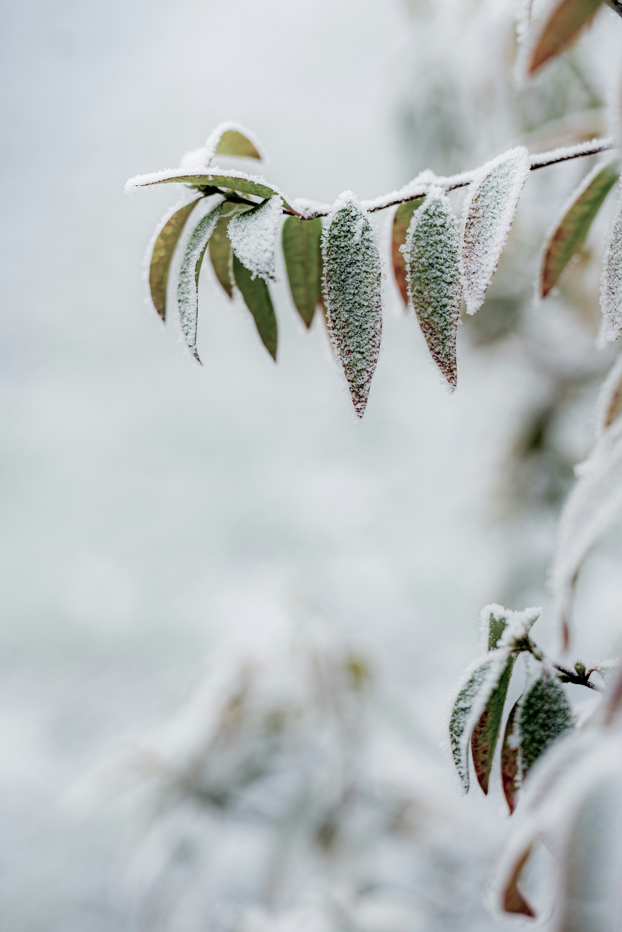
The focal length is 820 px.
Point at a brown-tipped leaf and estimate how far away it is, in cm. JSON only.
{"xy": [166, 256], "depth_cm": 23.9}
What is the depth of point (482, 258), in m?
0.208
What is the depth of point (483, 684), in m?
0.222
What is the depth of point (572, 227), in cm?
27.1
